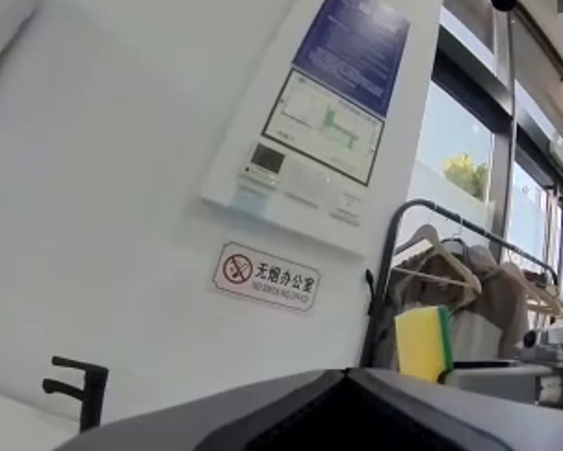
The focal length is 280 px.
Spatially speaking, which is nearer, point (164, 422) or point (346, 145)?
point (164, 422)

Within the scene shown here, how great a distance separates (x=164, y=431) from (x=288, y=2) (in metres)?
1.007

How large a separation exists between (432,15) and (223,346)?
4.578 ft

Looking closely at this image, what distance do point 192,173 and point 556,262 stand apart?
2.622m

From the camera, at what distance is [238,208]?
63.6 centimetres

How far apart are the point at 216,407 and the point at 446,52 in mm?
1799

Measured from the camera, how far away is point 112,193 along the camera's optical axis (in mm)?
607

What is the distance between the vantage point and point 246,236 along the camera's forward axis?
0.685 meters

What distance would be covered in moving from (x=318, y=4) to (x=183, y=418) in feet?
3.283

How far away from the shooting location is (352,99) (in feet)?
2.428

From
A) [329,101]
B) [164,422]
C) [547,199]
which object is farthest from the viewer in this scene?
[547,199]

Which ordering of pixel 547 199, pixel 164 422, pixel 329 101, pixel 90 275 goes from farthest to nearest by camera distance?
1. pixel 547 199
2. pixel 329 101
3. pixel 90 275
4. pixel 164 422

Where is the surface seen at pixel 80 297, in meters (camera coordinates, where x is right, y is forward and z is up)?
(-0.446, 0.571, -0.155)

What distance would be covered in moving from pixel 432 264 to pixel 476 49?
2.053 m

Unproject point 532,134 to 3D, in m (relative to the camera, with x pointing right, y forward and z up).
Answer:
(1.767, 1.474, 0.678)

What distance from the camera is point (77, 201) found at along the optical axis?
58.3cm

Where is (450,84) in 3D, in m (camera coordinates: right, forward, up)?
(0.977, 1.379, 0.863)

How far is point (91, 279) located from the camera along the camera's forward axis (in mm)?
583

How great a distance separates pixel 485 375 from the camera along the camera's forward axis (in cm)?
17.2

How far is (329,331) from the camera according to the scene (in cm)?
71.4

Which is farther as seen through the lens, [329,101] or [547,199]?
[547,199]

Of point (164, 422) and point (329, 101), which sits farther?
point (329, 101)

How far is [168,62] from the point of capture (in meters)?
0.650
